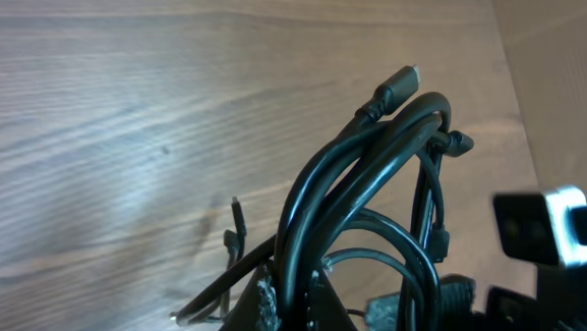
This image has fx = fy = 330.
**Question:** please estimate depth for the surface at (x=483, y=267)
(in centimetres)
**Answer:** 59.3 cm.

**Question:** what depth is the surface at (x=512, y=122) at
(in centimetres)
**Answer:** 70.1 cm.

**Question:** In the actual world, the surface at (x=512, y=122) is how far from the surface at (x=521, y=269)? (in centimetres)
**Answer:** 30.4 cm.

**Question:** Is the surface at (x=326, y=181) farther from the camera than the surface at (x=185, y=259)?
**Answer:** No.

**Question:** Find the depth of the surface at (x=482, y=64). (in centimetres)
**Answer:** 67.3 cm.

**Question:** Which is the closer of the two, the surface at (x=13, y=155) or the surface at (x=521, y=269)?
**Answer:** The surface at (x=13, y=155).

